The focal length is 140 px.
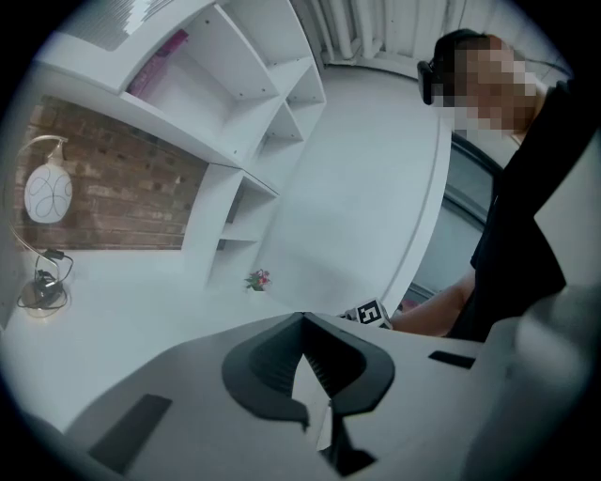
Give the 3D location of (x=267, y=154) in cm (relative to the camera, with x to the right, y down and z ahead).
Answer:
(-19.8, -49.5, 74.3)

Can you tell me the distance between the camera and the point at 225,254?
806 mm

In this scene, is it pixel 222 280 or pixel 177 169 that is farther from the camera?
pixel 222 280

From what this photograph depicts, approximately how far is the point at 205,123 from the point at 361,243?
0.950m

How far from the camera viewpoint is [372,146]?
29.52 inches

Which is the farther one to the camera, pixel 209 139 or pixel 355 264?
pixel 355 264

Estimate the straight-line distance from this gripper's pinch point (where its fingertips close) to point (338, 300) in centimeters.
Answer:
77.6

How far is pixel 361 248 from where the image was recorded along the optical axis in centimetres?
76.2

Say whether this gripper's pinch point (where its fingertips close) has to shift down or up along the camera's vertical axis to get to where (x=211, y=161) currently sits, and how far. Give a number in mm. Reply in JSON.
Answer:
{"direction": "up", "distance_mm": 373}

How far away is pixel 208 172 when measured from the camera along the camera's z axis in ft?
1.685

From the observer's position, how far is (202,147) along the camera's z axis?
326mm

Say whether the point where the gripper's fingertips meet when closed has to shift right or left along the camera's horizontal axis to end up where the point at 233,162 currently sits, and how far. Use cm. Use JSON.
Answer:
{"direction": "left", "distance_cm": 23.7}

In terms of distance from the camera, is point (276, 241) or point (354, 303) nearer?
point (354, 303)

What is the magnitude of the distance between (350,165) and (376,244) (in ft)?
1.643

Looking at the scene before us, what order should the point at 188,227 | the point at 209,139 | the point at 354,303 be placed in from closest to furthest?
the point at 209,139
the point at 188,227
the point at 354,303

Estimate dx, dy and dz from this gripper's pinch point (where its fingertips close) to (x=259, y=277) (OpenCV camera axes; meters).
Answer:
(-0.195, 0.122, 0.504)

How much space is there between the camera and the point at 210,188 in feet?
1.641

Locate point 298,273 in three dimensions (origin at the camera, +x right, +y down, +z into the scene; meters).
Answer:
(-0.018, 0.217, 0.864)

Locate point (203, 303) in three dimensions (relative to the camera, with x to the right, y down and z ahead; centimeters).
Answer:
(-36.9, 24.6, 44.5)

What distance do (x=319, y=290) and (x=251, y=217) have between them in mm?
587

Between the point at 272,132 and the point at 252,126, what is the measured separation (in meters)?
0.319

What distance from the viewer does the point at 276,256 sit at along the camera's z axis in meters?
0.914

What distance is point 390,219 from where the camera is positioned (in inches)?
28.30

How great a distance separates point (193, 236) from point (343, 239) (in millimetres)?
752

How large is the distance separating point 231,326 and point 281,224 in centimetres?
64.5

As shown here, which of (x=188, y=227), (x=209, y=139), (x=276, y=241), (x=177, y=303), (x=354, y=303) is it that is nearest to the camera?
(x=177, y=303)

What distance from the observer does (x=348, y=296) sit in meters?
0.771
